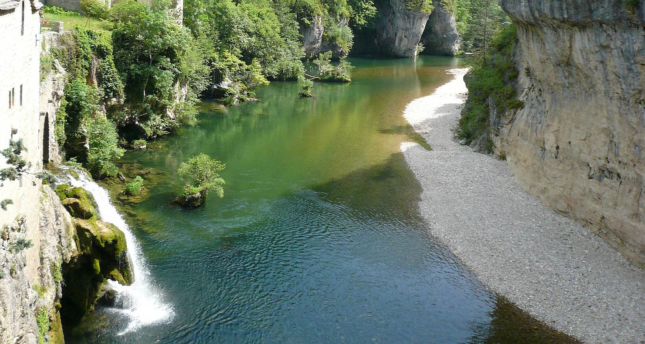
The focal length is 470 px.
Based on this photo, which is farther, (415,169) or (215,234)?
(415,169)

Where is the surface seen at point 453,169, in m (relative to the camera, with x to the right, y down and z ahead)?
(7.81, -0.15, 27.91)

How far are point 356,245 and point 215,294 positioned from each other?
260 inches

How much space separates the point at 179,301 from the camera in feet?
51.8

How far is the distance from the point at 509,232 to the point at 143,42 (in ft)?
75.4

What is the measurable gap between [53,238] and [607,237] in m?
19.7

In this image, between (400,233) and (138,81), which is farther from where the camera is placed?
(138,81)

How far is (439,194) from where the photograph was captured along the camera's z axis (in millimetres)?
25078

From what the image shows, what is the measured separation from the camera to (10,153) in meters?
10.4

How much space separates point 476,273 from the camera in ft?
60.4

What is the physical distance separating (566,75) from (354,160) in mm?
13763

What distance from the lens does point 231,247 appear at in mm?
19188

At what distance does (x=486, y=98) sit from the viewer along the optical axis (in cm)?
3186

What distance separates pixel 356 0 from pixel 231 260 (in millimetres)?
69590

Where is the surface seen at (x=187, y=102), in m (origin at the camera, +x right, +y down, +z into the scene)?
(-9.65, -4.97, 33.41)

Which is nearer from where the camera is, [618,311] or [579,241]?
[618,311]

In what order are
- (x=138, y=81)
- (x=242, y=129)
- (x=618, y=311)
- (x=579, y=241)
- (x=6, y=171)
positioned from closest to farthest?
(x=6, y=171), (x=618, y=311), (x=579, y=241), (x=138, y=81), (x=242, y=129)

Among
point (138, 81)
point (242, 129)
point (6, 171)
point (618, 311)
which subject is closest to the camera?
point (6, 171)

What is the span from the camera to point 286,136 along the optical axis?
1384 inches

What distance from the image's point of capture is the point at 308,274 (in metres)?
17.9

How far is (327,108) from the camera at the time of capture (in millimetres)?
45219

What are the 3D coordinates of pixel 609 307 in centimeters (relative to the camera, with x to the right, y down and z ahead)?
(966, 457, 1577)

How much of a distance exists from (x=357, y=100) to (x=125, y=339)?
38.0 m
